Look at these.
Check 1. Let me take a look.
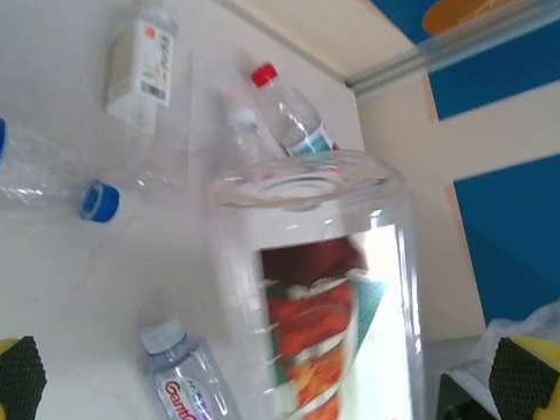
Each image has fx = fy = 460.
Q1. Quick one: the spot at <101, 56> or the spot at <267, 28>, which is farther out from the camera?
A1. The spot at <267, 28> is the farther one.

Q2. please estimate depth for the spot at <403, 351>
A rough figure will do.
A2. Depth: 13 centimetres.

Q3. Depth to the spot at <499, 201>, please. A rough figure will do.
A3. Close to 74 centimetres.

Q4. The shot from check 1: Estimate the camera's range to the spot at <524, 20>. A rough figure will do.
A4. It's roughly 73 centimetres from the lens.

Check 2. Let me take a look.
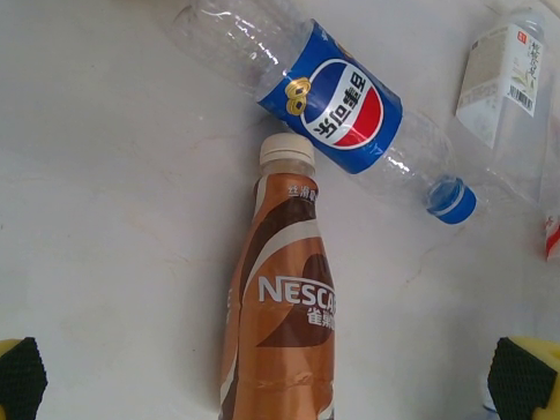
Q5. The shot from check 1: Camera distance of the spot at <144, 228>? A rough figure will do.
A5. Looks like 40 centimetres.

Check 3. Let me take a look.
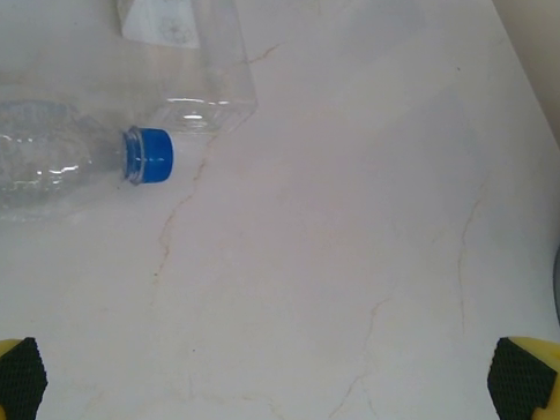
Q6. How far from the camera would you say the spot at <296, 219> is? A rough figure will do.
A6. Roughly 33 centimetres.

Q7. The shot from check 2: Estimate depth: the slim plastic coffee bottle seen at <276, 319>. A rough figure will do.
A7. Close to 21 centimetres.

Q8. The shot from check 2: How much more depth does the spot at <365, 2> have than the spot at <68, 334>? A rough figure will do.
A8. By about 14 centimetres.

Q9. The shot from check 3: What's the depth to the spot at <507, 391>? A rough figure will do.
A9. 9 centimetres, roughly.

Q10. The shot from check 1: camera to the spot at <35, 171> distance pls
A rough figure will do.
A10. Roughly 28 centimetres.

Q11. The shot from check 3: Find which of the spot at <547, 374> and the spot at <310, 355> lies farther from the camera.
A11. The spot at <310, 355>, I'd say.

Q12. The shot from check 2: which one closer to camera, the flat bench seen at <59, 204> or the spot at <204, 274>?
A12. The flat bench seen at <59, 204>, I think.

